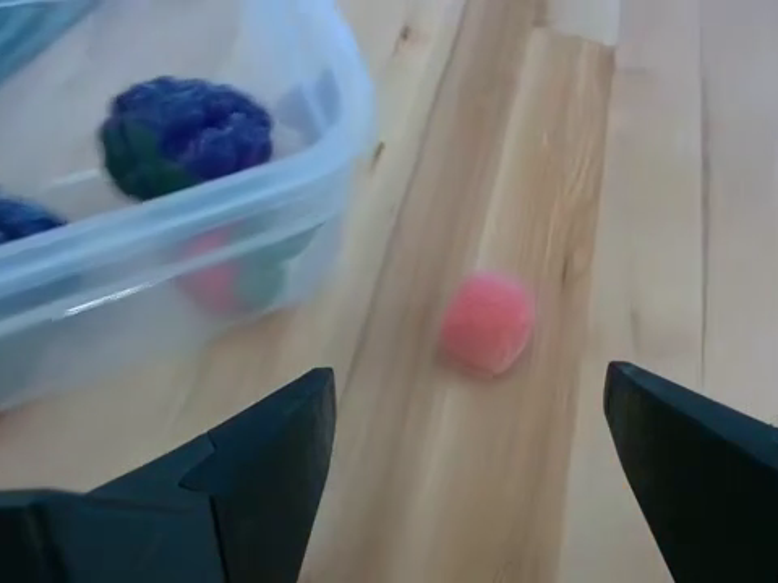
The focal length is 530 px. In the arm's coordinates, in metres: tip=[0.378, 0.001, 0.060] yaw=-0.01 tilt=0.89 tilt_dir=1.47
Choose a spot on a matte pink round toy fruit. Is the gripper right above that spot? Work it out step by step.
Matte pink round toy fruit: at (488, 318)
Going straight down, the gripper lands at: (430, 461)
Offset right in the picture ≈ 0.016 m
Offset up in the picture ≈ 0.040 m
Picture right, in the arm's axes = (cos(yaw), sin(yaw)) = (cos(-0.01), sin(-0.01)) = (1.000, -0.010)
Picture up, in the arm's axes = (-sin(yaw), cos(yaw)) = (0.010, 1.000)
Move = offset right × picture right + offset up × picture up = 0.016 × (1.000, -0.010) + 0.040 × (0.010, 1.000) = (0.016, 0.040) m
Target = tip + move = (0.378, 0.001) + (0.016, 0.040) = (0.394, 0.041) m
Length of the move = √(0.016² + 0.040²) = 0.043 m
Lined up (within 0.02 m)? 0.043 ≥ 0.02, so no
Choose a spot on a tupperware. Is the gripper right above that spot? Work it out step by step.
Tupperware: at (31, 314)
Going straight down, the gripper lands at: (430, 461)
Offset right in the picture ≈ -0.093 m
Offset up in the picture ≈ 0.013 m
Picture right, in the arm's axes = (cos(yaw), sin(yaw)) = (cos(-0.01), sin(-0.01)) = (1.000, -0.010)
Picture up, in the arm's axes = (-sin(yaw), cos(yaw)) = (0.010, 1.000)
Move = offset right × picture right + offset up × picture up = -0.093 × (1.000, -0.010) + 0.013 × (0.010, 1.000) = (-0.093, 0.014) m
Target = tip + move = (0.378, 0.001) + (-0.093, 0.014) = (0.285, 0.015) m
Length of the move = √((-0.093)² + 0.014²) = 0.094 m
Lined up (within 0.02 m)? 0.094 ≥ 0.02, so no
